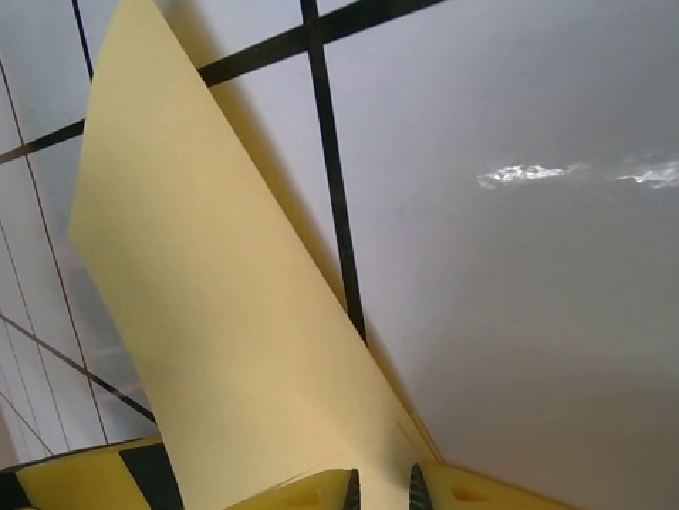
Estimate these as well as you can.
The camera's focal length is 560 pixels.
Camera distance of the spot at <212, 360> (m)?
0.141

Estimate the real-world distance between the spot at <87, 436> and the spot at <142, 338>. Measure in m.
0.161

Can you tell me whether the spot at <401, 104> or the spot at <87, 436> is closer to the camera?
spot at <401, 104>

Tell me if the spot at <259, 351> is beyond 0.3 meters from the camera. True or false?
False.

